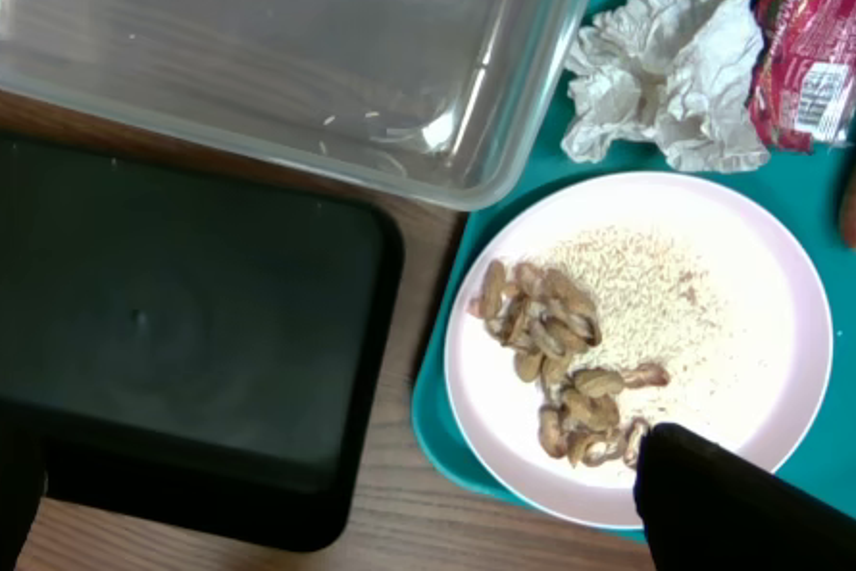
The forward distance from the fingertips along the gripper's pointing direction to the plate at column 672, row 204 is 208 mm.
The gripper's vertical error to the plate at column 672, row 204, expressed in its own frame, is 52 mm down.
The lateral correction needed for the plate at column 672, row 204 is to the right.
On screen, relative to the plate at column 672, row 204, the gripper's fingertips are lower.
